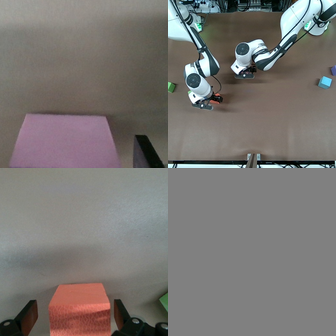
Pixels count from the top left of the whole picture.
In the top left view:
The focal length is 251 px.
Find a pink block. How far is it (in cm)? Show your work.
Position in the image: (64, 156)
Opposite edges: (11, 159), (118, 159)
Apparent size = 118 - 11 = 107 px
Physical size ≈ 5.6 cm
Depth = focal length × physical size / apparent size = 251 × 5.6 / 107 = 13.1 cm
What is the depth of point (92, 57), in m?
0.172
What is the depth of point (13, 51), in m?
0.172
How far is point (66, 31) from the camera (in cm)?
16.8
